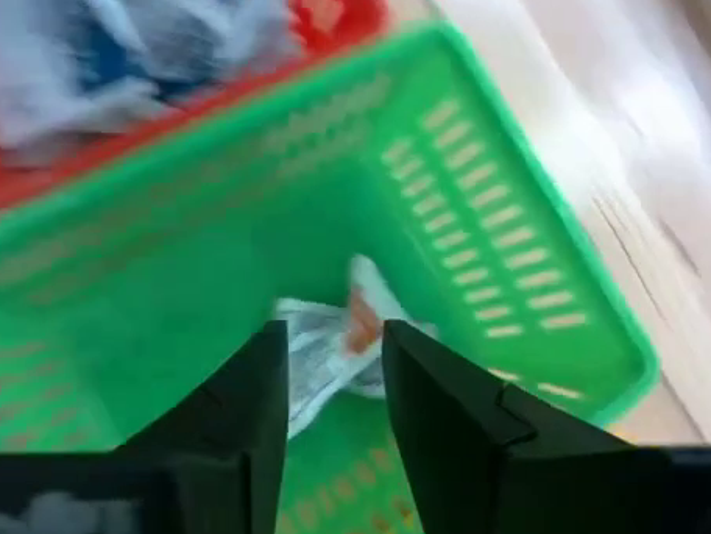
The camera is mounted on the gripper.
What advance is still needed to bring the fingertips level with the packet at pixel (332, 339)? Give it in centimeters.
=> 4.9
How should I move, left or right, to get my gripper in line with the green bin at pixel (488, 233)?
=> right
In the gripper's frame of reference, is the green bin at pixel (488, 233) up or down from the jaws' axis, and how much? Give it in centimeters. Use signs: + is down.
=> -0.9
Would a 8.6 cm advance of the TCP along its approach vector fall short of the green bin at pixel (488, 233)?
=> no
Is the robot's tool lined up with the packet at pixel (332, 339), allowing 1 cm of error?
=> no
